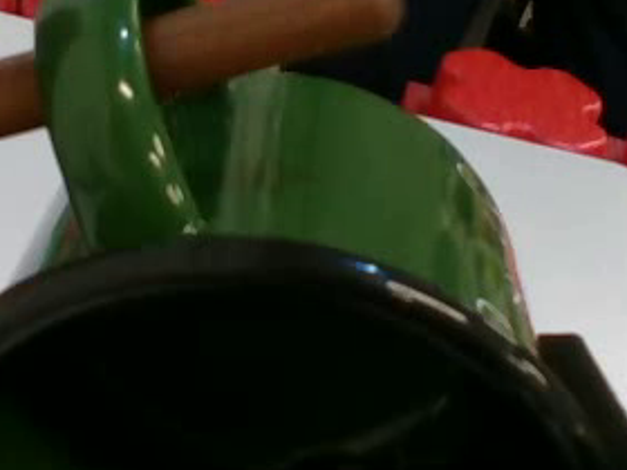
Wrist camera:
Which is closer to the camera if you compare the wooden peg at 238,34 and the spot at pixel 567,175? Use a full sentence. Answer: Measured from the camera, the closer of the wooden peg at 238,34 and the spot at pixel 567,175 is the wooden peg at 238,34.
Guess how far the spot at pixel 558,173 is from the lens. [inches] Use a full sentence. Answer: The estimated depth of the spot at pixel 558,173 from the camera is 31.1 in.
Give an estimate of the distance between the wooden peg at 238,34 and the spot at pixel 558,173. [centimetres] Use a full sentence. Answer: The spot at pixel 558,173 lies at a distance from the wooden peg at 238,34 of about 65.7 cm.
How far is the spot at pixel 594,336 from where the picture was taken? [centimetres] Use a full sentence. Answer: In camera coordinates, the spot at pixel 594,336 has a depth of 66.1 cm.
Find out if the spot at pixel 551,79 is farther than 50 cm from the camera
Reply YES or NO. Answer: YES
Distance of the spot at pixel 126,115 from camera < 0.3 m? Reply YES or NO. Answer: YES
